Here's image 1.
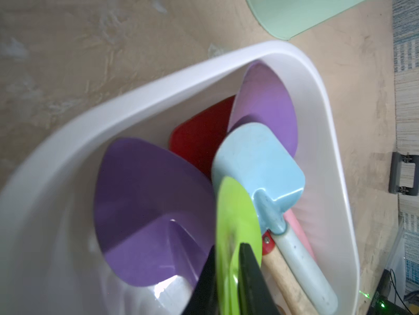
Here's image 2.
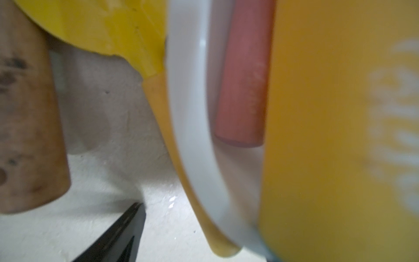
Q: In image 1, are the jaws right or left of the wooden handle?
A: left
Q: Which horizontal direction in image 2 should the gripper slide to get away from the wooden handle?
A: right
